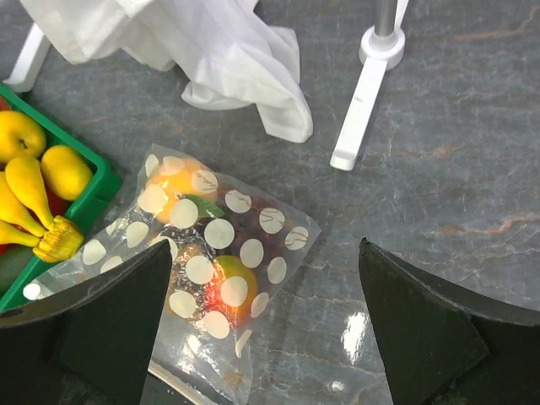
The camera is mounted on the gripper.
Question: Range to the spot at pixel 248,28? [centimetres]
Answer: 44.5 cm.

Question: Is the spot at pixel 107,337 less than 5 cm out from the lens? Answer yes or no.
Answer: No.

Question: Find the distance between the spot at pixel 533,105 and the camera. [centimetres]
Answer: 40.5 cm.

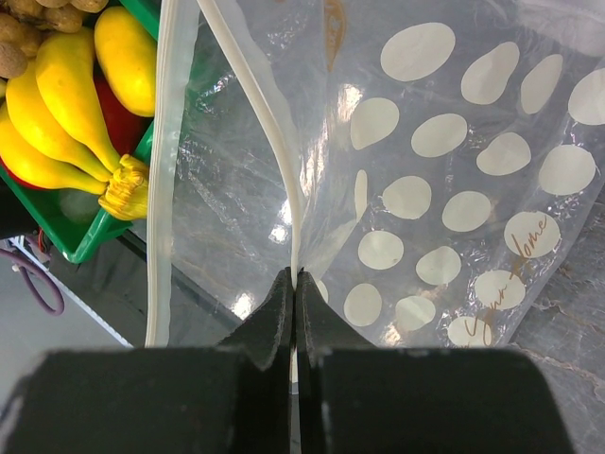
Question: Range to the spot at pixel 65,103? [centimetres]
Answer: 26.2 cm.

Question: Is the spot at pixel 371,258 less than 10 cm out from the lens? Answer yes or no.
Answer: No.

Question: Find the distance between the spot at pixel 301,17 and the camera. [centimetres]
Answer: 28.6 cm.

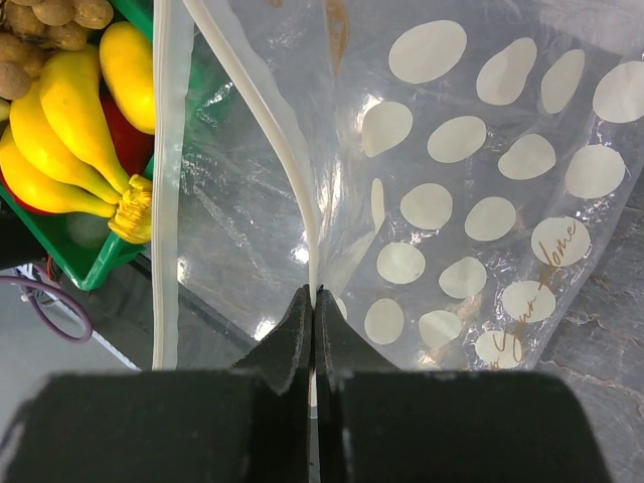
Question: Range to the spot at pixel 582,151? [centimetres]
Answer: 24.1 cm.

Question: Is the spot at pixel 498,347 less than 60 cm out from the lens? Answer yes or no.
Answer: Yes.

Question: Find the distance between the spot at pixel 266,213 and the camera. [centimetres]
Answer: 34.5 cm.

